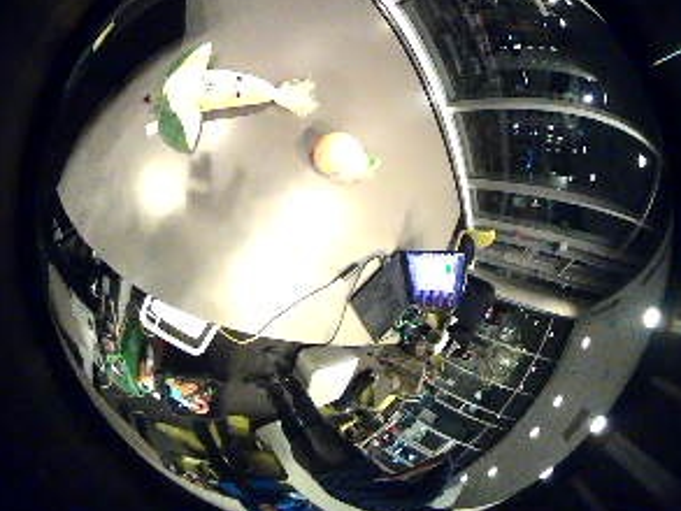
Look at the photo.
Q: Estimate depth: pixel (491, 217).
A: 254 cm.
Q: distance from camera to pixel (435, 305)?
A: 73 cm.
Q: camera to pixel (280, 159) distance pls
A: 28 cm.
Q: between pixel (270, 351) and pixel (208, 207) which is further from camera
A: Pixel (270, 351).
